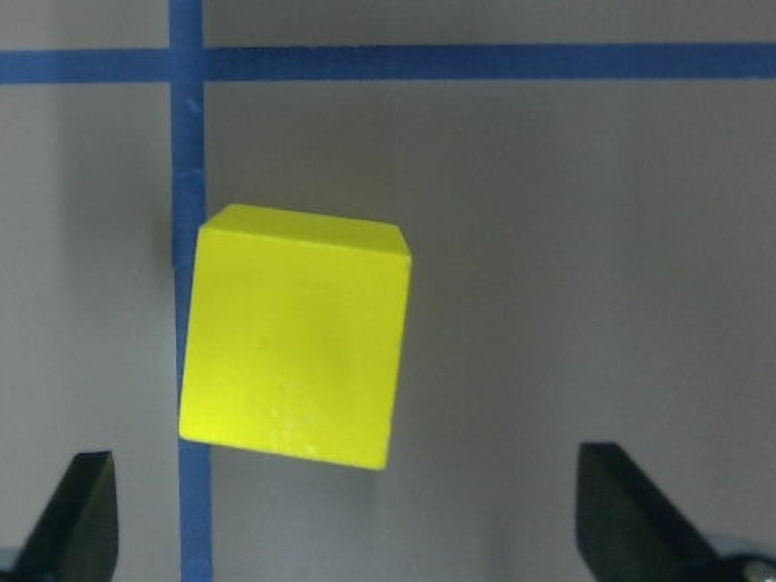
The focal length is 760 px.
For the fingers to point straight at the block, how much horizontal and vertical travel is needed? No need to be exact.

1 cm to the left and 3 cm up

